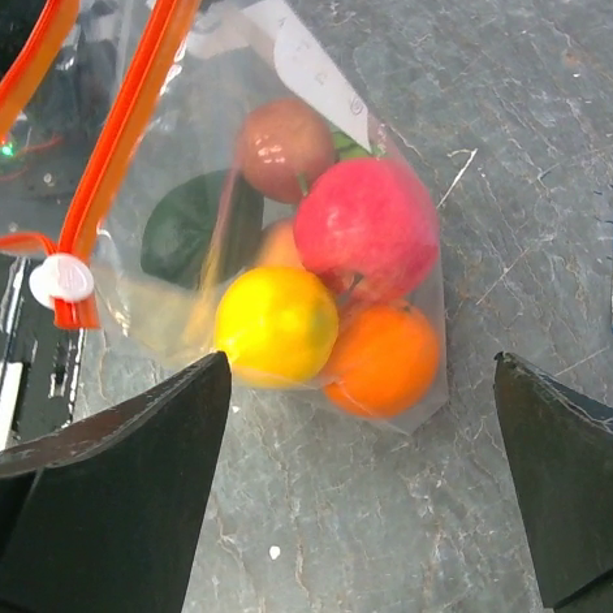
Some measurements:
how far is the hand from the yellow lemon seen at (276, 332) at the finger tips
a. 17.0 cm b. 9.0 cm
b

